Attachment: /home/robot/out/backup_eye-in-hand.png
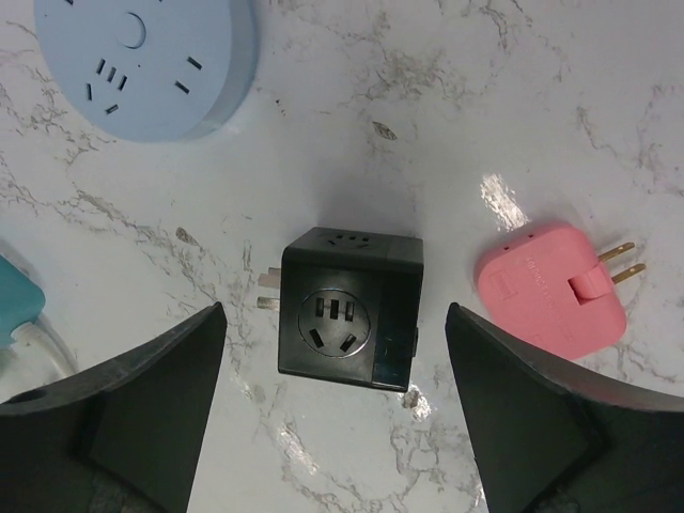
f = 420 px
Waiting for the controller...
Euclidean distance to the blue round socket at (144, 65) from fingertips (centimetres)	14.9
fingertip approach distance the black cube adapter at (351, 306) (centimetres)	1.5
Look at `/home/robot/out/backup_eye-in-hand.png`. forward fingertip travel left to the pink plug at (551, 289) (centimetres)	3.5
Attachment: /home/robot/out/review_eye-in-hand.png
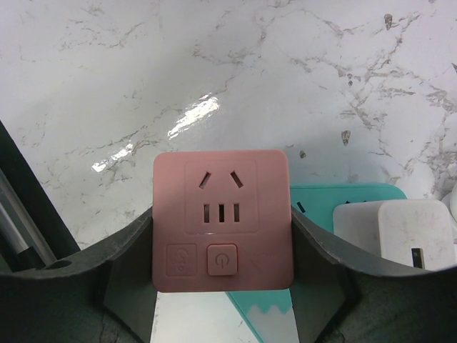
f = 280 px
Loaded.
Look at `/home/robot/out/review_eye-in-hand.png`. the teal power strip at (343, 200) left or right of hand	right
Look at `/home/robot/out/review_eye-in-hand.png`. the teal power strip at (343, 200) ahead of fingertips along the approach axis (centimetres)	2.0
